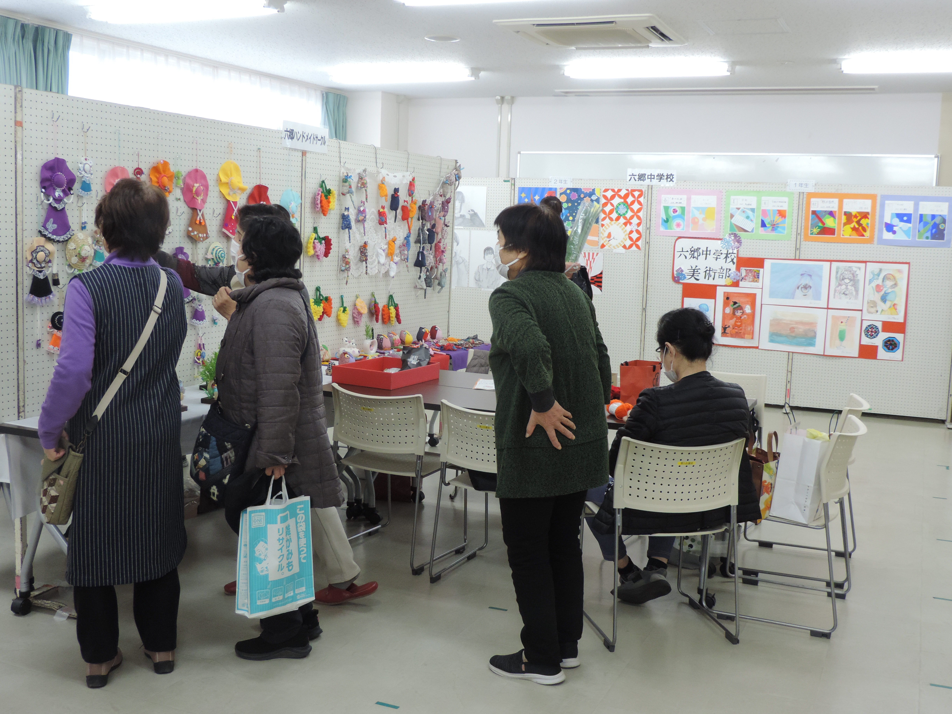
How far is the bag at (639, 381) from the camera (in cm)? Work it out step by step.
Edges: (634, 360), (634, 405)
True span ≈ 19.1 cm
Span in the image = 405 - 360 = 45 px
Focal length ≈ 1100 px
Depth = focal length × true span / span in the image = 1100 × 19.1 / 45 = 466.9 cm
